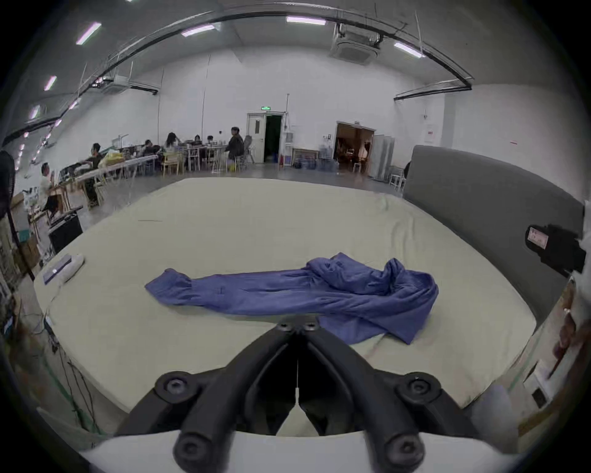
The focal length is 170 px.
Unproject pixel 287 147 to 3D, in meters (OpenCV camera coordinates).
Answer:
(-0.298, -3.411, 6.137)

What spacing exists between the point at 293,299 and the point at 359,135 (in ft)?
26.273

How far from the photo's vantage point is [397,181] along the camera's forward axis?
5421 millimetres

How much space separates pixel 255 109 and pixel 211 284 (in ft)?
23.879

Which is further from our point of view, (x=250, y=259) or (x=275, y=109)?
(x=275, y=109)

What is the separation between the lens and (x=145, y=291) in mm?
281

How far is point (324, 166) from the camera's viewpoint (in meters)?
5.980

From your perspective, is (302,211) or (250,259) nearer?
(250,259)

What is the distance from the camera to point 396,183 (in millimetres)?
5443

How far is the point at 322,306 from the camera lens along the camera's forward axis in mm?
295

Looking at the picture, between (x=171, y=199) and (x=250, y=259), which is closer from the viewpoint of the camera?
(x=250, y=259)

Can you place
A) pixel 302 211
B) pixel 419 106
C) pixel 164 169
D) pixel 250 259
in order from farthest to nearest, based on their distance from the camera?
pixel 419 106
pixel 164 169
pixel 302 211
pixel 250 259

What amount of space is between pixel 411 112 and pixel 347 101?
304.6 centimetres

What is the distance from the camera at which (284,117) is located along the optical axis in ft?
18.647

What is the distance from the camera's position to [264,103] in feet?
17.616

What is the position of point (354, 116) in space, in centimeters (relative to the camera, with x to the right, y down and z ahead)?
(230.9, -478.7, 564.0)

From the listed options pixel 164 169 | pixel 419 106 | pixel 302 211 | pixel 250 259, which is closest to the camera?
pixel 250 259

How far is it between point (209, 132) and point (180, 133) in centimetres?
142.4

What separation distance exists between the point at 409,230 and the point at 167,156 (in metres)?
5.646

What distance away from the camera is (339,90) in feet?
16.774

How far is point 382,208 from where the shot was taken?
3.141ft

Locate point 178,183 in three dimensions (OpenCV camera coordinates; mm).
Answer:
(-922, -418, 1141)

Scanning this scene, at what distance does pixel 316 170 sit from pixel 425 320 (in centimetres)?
635.0
